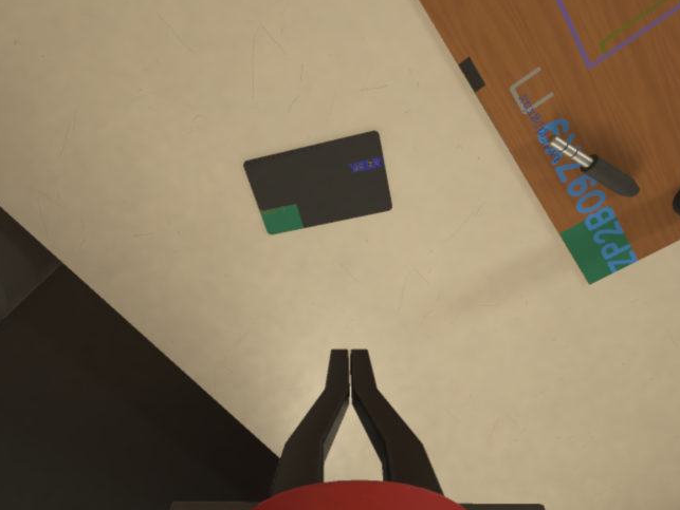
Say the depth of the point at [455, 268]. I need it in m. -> 0.299 m
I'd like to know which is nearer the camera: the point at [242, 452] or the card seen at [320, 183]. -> the card seen at [320, 183]
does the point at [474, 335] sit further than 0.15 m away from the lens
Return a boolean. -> true
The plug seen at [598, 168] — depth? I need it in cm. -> 24.6 cm
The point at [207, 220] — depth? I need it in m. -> 0.279 m
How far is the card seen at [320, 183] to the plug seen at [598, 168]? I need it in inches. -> 6.4 in
